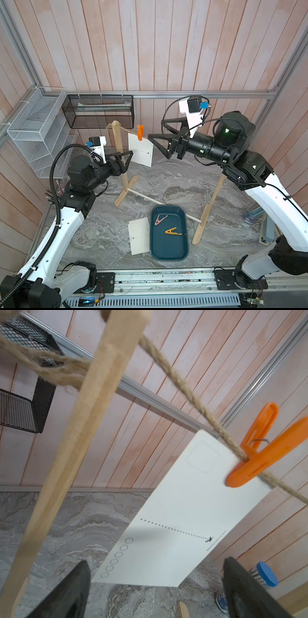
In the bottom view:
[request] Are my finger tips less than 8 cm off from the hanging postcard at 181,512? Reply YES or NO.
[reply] YES
